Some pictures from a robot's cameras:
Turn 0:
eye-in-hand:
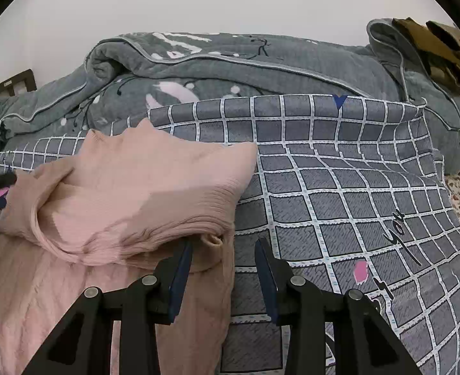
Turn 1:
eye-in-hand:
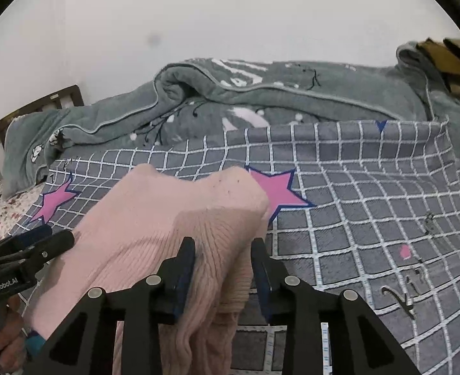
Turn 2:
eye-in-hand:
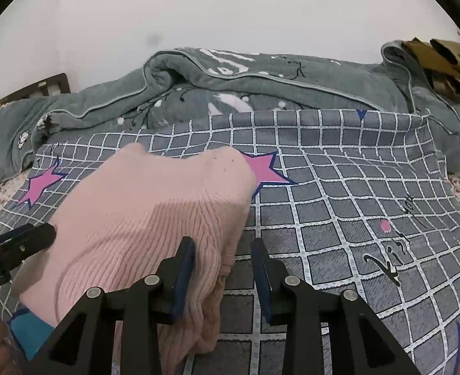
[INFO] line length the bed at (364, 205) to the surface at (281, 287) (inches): 7.8
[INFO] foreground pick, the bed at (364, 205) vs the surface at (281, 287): surface at (281, 287)
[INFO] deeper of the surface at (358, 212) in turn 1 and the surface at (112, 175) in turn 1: surface at (112, 175) in turn 1
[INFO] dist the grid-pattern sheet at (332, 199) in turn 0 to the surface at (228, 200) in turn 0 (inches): 4.4
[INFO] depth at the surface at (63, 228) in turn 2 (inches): 4.9
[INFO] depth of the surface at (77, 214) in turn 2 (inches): 5.6
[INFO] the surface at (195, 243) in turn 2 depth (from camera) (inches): 4.7
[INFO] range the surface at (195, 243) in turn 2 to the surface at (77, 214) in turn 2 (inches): 4.7
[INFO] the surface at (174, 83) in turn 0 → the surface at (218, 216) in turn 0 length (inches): 10.5
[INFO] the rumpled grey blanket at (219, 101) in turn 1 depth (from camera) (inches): 15.2
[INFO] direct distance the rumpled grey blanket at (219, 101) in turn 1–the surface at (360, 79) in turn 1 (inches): 13.3
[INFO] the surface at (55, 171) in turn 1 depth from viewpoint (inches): 15.2
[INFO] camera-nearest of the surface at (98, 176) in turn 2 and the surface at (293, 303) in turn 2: surface at (293, 303) in turn 2
